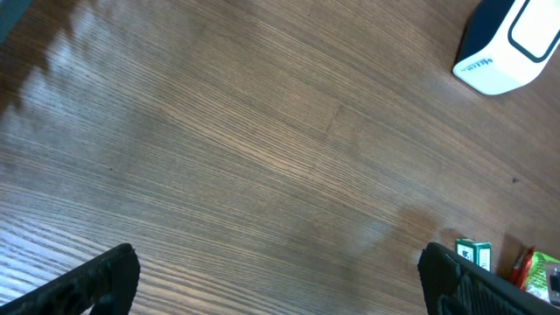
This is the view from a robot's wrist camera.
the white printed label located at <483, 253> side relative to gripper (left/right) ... right
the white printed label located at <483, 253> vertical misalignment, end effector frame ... down: 18.5 cm
